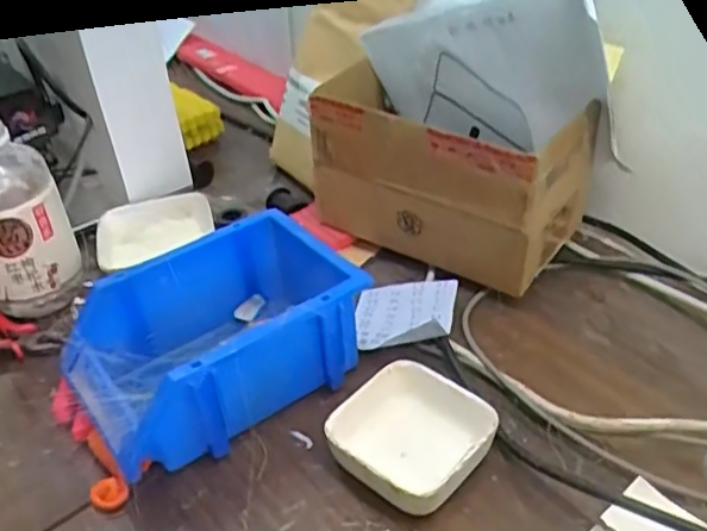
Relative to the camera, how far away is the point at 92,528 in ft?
1.36

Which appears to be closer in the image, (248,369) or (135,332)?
(248,369)

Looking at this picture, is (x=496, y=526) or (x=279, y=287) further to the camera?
(x=279, y=287)

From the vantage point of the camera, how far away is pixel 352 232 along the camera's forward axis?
64.5 centimetres

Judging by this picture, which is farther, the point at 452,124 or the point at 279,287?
the point at 452,124

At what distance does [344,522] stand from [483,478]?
88 millimetres

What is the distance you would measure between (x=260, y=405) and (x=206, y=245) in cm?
12.5

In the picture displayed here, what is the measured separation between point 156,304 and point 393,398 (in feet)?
0.60

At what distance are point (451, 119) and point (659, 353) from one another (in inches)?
10.02

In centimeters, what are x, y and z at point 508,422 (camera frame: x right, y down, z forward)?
(10.0, 10.1, 45.7)

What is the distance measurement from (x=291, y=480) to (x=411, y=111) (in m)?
0.35

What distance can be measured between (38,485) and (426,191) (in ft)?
1.09

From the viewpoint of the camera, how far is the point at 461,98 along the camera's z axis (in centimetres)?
58.0

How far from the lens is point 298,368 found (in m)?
0.46

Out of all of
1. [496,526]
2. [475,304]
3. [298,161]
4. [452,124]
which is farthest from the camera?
[298,161]

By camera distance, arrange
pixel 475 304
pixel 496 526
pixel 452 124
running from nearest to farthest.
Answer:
1. pixel 496 526
2. pixel 475 304
3. pixel 452 124

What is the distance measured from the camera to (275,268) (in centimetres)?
54.2

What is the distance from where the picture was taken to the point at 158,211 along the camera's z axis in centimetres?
66.9

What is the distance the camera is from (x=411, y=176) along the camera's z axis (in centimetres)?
53.5

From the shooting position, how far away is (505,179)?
0.48m

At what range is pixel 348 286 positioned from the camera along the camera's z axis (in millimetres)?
452

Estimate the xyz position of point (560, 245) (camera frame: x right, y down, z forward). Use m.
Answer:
(0.168, -0.016, 0.576)

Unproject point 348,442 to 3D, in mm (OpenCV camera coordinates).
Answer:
(-3, 108, 434)
